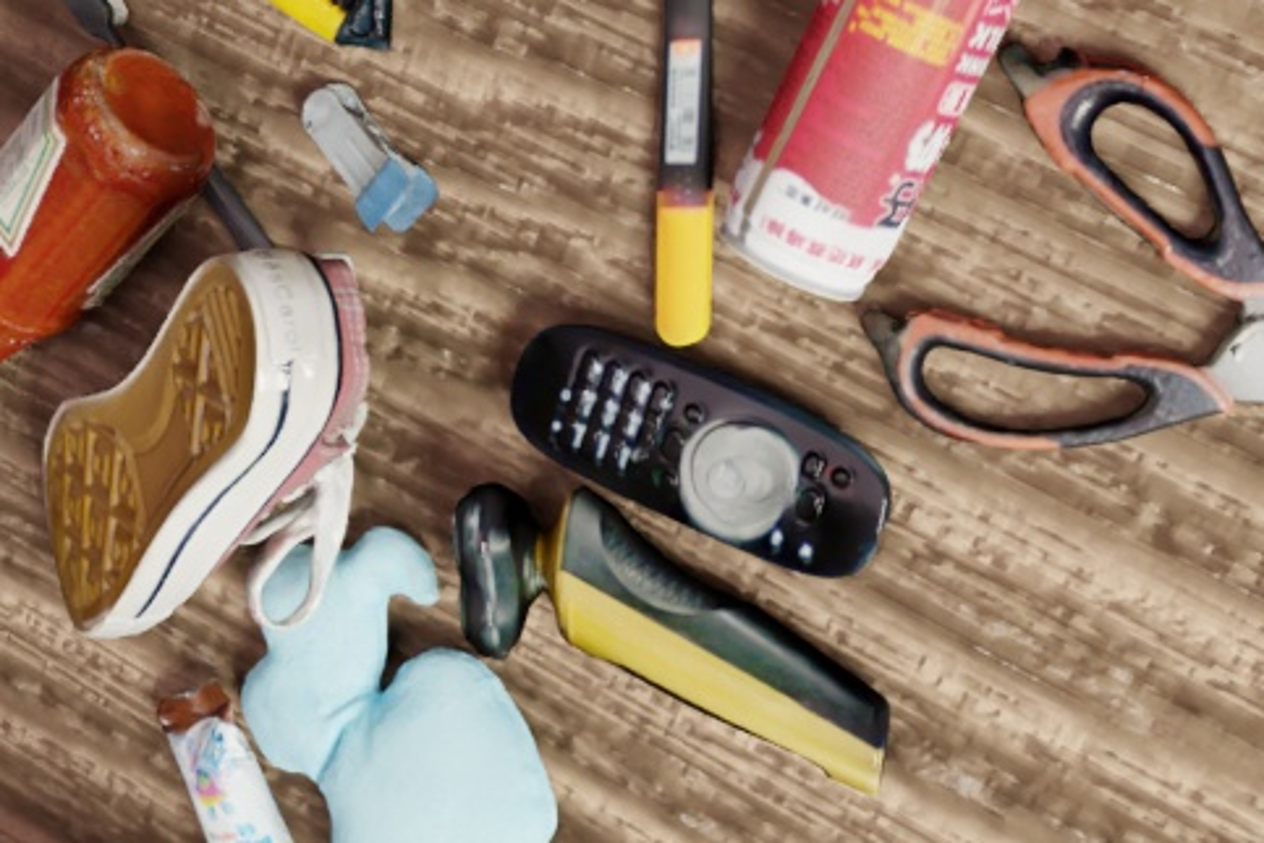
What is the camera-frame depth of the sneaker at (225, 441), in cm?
83.0
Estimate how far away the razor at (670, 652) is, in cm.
80.3
